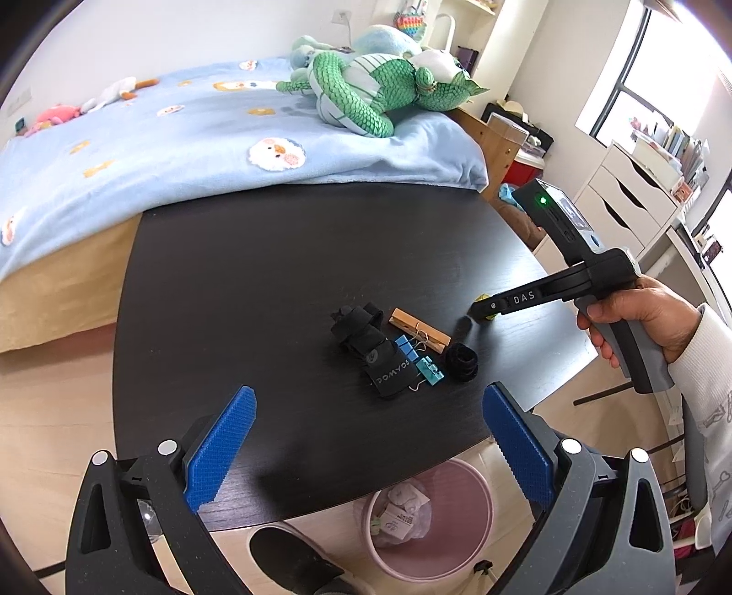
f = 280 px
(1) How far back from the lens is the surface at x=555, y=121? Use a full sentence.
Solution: The surface at x=555, y=121 has a depth from the camera of 113.4cm.
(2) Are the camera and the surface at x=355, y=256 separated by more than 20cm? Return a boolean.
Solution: true
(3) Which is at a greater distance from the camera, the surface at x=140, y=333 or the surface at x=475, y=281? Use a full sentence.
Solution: Checking the surface at x=140, y=333 against the surface at x=475, y=281, the farther from the camera turns out to be the surface at x=475, y=281.
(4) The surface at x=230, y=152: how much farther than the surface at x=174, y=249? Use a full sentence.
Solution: The surface at x=230, y=152 sits deeper in the scene than the surface at x=174, y=249, by 6.5cm.
